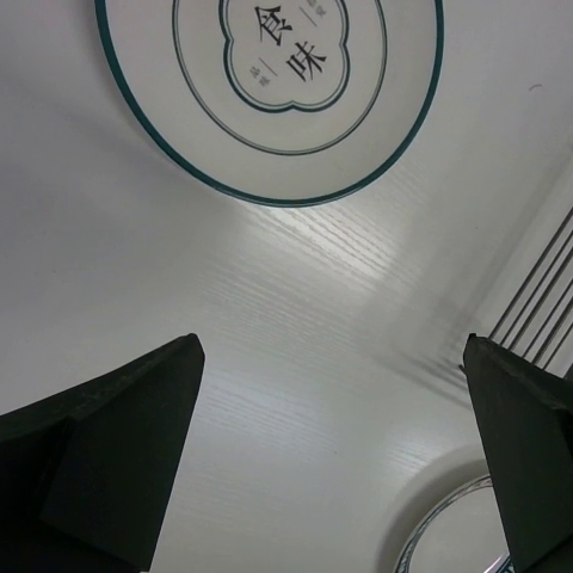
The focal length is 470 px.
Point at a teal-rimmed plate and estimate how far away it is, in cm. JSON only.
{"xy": [284, 102], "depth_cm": 25.7}
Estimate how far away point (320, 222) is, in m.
0.288
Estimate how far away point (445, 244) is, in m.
0.332
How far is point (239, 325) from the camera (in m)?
0.285
